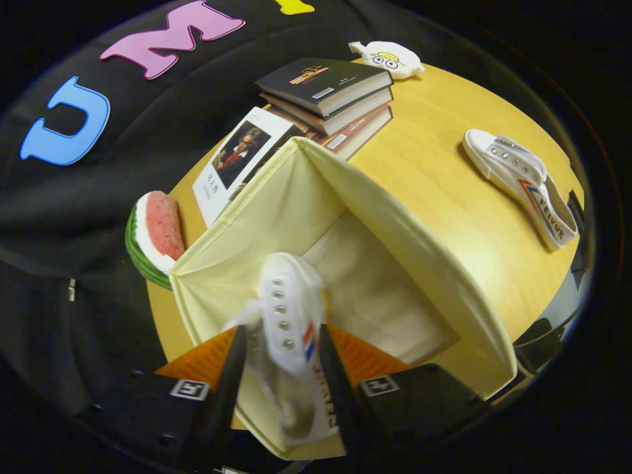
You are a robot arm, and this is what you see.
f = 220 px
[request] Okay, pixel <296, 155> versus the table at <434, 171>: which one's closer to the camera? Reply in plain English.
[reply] Weighing pixel <296, 155> against the table at <434, 171> for camera distance, the nearer is pixel <296, 155>.
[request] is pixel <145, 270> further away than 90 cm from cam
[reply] no
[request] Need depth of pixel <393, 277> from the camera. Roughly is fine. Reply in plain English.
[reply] The picture puts pixel <393, 277> at a depth of 26 cm.
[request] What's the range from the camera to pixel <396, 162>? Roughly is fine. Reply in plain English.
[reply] Pixel <396, 162> is at a depth of 32 cm.
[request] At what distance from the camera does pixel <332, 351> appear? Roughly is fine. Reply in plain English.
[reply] The camera sees pixel <332, 351> at a depth of 11 cm.
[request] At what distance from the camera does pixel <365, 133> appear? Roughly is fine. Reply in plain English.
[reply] Pixel <365, 133> is at a depth of 32 cm.
